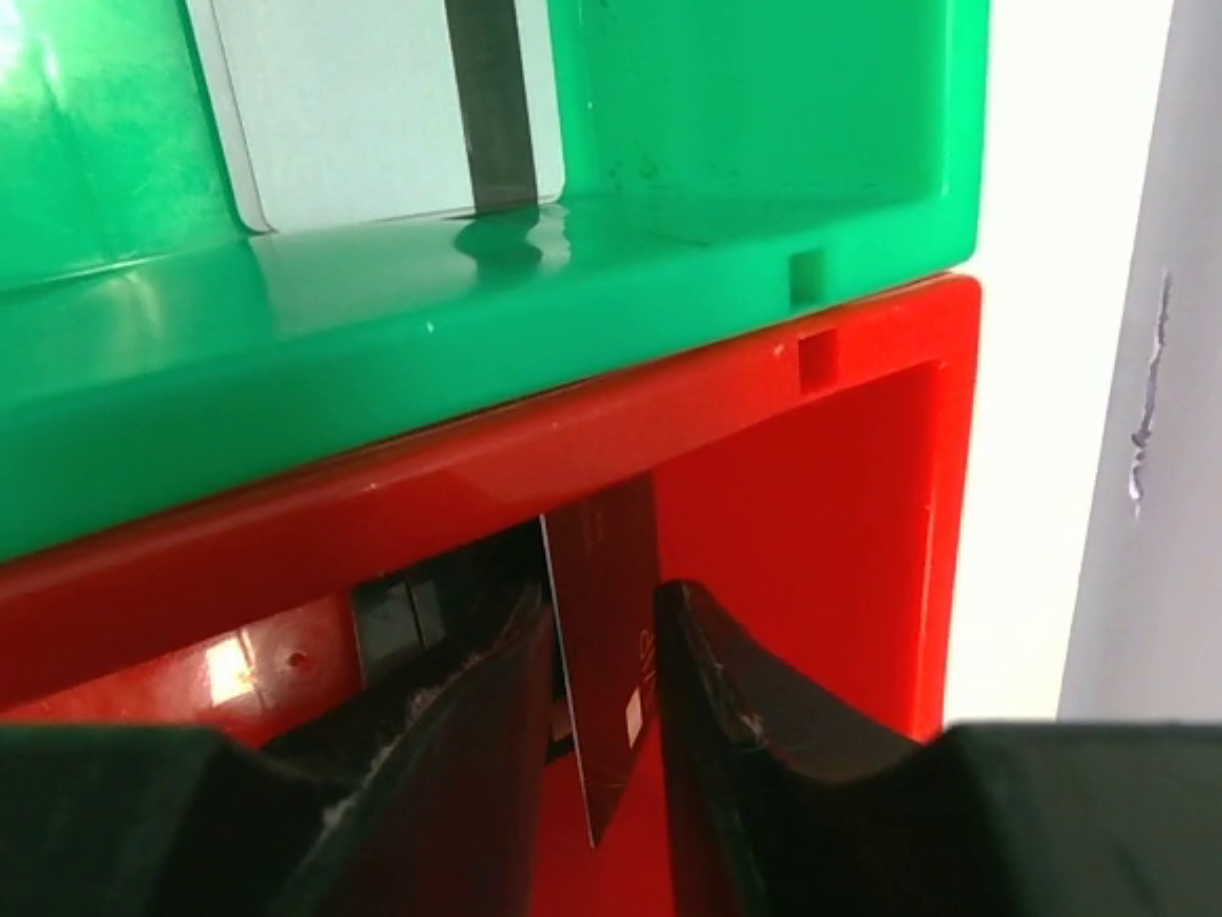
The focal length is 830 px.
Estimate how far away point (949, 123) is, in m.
0.101
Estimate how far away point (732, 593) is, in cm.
16.9
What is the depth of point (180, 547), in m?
0.061
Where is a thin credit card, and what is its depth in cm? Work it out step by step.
Pixel: (367, 100)
Edges: (214, 110), (553, 74)
Apparent span = sqrt((553 - 214)^2 + (110 - 74)^2) = 341 px
Real span: about 5.6 cm
Distance = focal length * real span / apparent span = 830 * 5.6 / 341 = 13.6 cm
